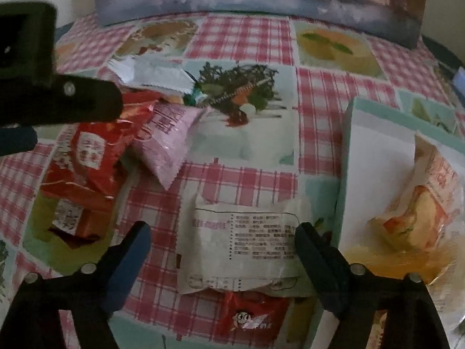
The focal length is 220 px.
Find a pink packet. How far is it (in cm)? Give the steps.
Pixel: (162, 146)
Opposite edges: (149, 169), (181, 105)
Size in pixels = √((181 − 149)² + (169 − 105)²) = 72 px
True size ≈ 5.0 cm
Distance = focal length × true size ÷ size in pixels = 220 × 5.0 ÷ 72 = 15.3 cm
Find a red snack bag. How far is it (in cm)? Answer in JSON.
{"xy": [254, 312], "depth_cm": 10.0}
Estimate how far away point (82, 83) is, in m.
0.061
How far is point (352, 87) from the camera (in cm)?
18.7
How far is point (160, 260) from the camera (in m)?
0.131
